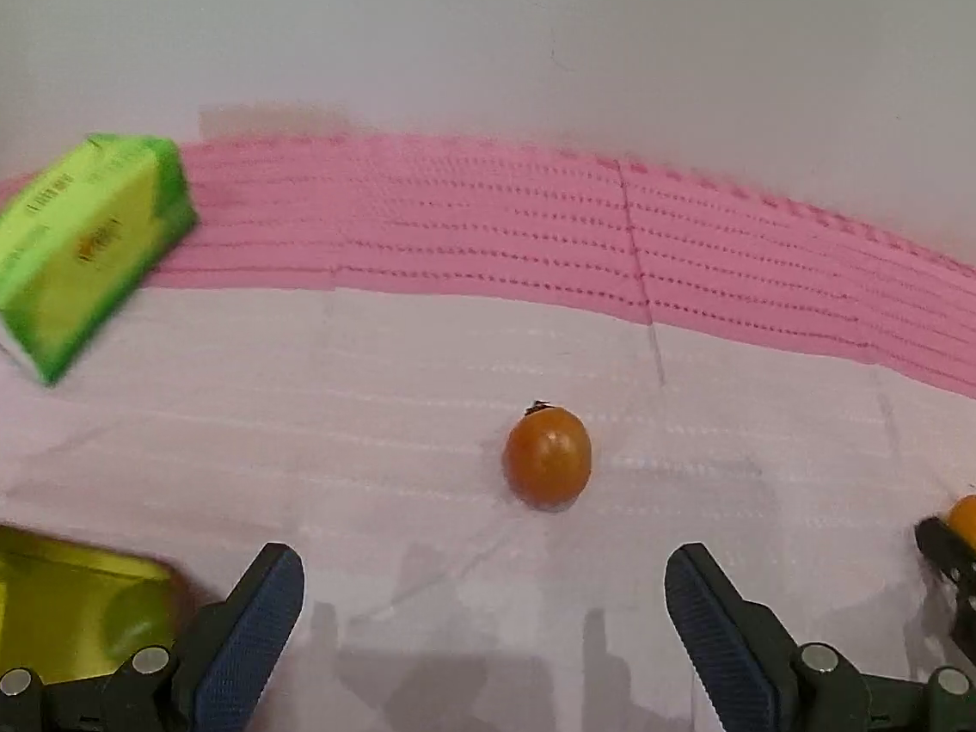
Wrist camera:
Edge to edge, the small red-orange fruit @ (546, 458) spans 0.031 metres.
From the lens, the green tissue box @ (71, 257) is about 0.191 metres away.
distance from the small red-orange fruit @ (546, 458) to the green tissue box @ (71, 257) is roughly 0.238 metres
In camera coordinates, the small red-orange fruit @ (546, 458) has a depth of 0.178 metres.
